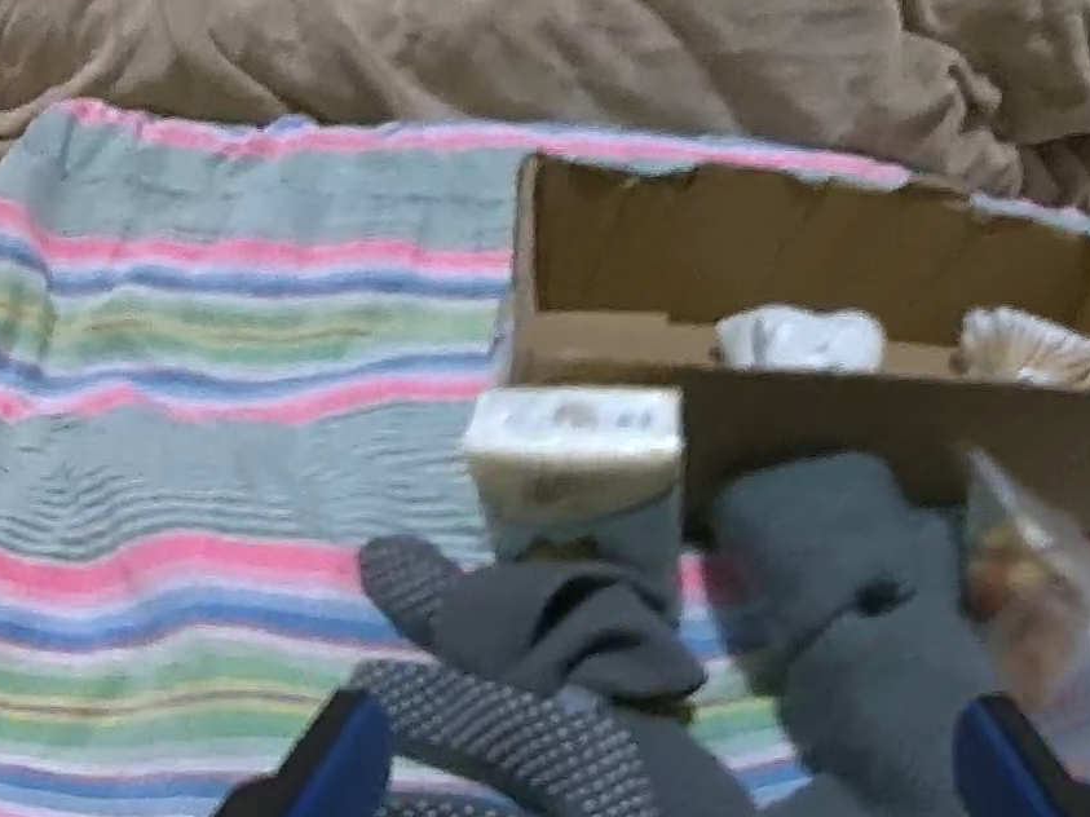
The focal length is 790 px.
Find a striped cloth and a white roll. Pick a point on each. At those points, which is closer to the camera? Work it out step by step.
Striped cloth: pixel (91, 500), depth ≈ 20.3 cm
White roll: pixel (798, 335), depth ≈ 25.8 cm
Comparison: 20.3 < 25.8
Closer to the camera: striped cloth
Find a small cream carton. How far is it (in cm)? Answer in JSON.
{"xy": [576, 455], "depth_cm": 16.0}
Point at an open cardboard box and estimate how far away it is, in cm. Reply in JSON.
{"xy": [1060, 436], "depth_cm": 21.4}
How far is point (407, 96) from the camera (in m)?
0.389
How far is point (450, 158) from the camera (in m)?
0.350
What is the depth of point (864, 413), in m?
0.195
